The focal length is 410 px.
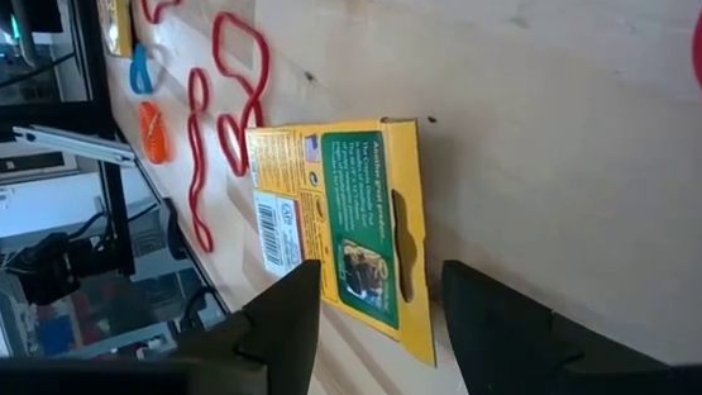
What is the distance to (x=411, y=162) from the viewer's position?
109mm

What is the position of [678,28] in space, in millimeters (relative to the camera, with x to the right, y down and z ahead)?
(54, -28, 68)

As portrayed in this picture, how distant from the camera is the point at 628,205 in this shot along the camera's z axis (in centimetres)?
7.9

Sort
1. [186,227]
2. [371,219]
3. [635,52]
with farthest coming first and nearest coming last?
[186,227]
[371,219]
[635,52]

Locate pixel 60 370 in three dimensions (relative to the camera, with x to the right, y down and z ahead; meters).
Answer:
(-0.025, 0.015, 0.034)

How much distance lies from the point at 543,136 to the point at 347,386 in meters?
0.14

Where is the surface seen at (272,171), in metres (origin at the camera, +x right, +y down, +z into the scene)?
(-0.032, -0.011, 0.169)

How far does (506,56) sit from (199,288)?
29.6 cm

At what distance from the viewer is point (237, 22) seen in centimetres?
18.5

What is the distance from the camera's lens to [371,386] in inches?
6.42

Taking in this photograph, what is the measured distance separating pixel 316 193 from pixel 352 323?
5.6cm

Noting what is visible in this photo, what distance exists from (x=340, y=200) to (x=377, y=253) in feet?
0.07

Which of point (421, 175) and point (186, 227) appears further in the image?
point (186, 227)

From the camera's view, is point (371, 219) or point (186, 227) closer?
point (371, 219)

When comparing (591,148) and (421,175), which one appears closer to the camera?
(591,148)

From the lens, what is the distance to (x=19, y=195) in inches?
119.55

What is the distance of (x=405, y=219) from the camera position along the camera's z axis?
0.12 metres

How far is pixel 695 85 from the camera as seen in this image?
2.69 inches

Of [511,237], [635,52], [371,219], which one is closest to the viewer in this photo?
[635,52]

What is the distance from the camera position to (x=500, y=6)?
0.09 m

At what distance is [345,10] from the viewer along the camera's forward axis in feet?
0.42

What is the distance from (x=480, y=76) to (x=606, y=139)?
3.1 centimetres

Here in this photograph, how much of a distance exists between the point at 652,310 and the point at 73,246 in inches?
29.50
